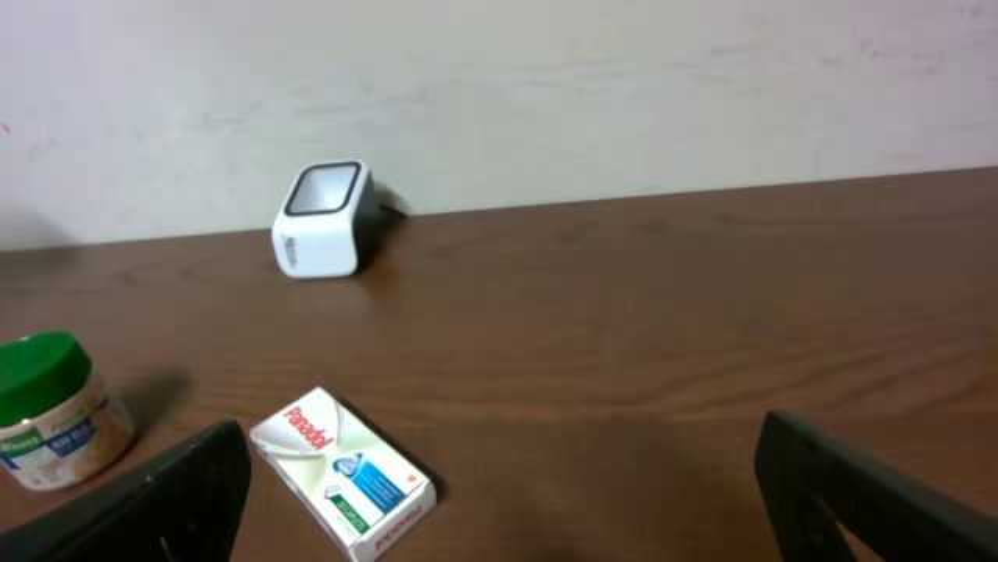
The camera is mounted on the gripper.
Question: What is the lateral distance, with direction, from the gripper tips to the Panadol box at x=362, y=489? Answer in a sentence.
Answer: Measured left/right from the fingertips, the Panadol box sits 2.7 in to the left.

Question: Give me the side offset to the jar, measured from the fingertips. Answer in a sentence.
Answer: The left-right offset of the jar with respect to the end effector is 10.3 in to the left.

Question: From the fingertips, how far forward (along the gripper axis) is the Panadol box? Answer in a sentence.
Answer: The gripper's remaining advance to be level with the Panadol box is 4.8 in.

